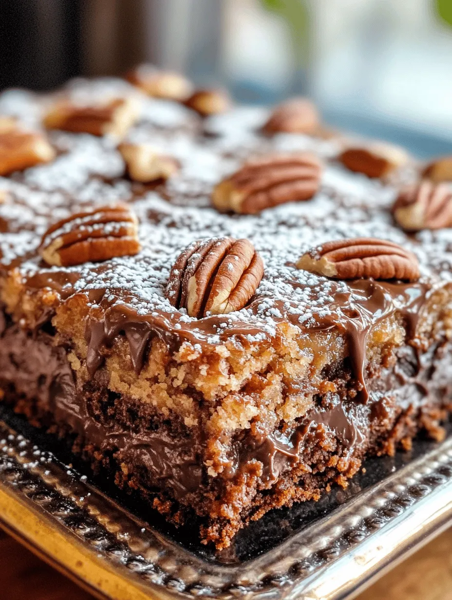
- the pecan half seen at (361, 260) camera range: 27 centimetres
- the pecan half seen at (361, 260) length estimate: 3 centimetres
